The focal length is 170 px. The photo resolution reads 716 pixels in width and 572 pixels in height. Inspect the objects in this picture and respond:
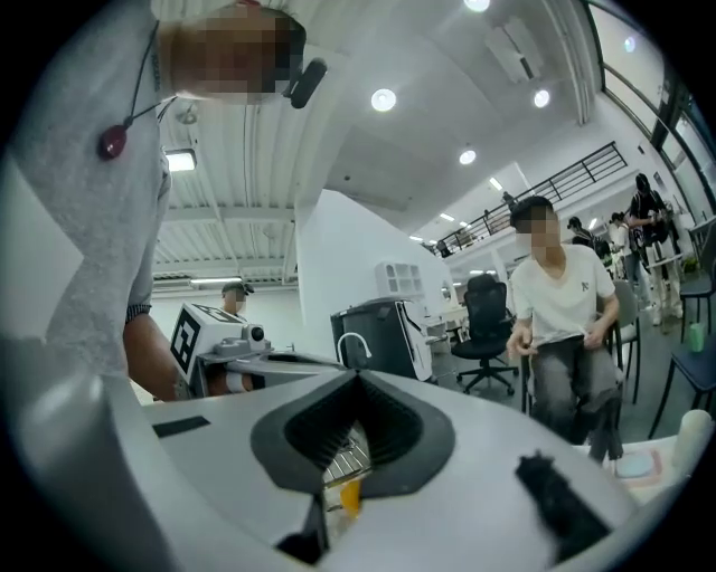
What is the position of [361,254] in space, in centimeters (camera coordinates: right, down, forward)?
(0.7, -60.5, 306.1)

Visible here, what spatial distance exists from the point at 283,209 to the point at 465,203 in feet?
23.68

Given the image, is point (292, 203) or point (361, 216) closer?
point (292, 203)

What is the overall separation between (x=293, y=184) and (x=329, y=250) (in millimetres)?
1155

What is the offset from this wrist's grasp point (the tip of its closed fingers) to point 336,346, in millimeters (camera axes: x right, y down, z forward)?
(-234, 517, 1434)

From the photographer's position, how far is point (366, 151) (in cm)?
419.2

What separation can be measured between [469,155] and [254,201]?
547.0cm

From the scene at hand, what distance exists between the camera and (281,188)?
1.75 m

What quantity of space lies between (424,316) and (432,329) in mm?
416

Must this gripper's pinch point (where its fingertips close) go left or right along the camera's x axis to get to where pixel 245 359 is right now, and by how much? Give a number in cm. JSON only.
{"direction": "left", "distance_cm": 11.3}

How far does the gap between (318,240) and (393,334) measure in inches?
48.22

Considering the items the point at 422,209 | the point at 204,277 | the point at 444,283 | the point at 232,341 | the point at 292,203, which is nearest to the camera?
the point at 232,341

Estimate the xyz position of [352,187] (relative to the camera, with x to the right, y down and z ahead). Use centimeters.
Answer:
(-30.8, -359.3, 553.4)

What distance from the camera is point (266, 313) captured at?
3.85 metres

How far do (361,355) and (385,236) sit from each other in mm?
2875

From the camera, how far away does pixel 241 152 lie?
1142 mm

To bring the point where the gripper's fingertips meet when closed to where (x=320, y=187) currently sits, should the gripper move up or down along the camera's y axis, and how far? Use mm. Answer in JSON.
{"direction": "up", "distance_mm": 1114}

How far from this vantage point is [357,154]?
4252 mm

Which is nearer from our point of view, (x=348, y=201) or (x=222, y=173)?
(x=222, y=173)

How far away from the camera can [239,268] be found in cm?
296.2

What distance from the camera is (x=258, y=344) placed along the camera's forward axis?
0.18 m

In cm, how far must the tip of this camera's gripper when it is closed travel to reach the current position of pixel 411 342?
141.5

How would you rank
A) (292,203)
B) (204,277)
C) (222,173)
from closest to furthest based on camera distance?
(222,173)
(292,203)
(204,277)

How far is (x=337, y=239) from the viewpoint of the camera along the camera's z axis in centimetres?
284.3

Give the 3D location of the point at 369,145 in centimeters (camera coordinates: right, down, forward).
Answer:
(23.5, -406.2, 400.8)

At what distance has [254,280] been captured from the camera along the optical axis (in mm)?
3945
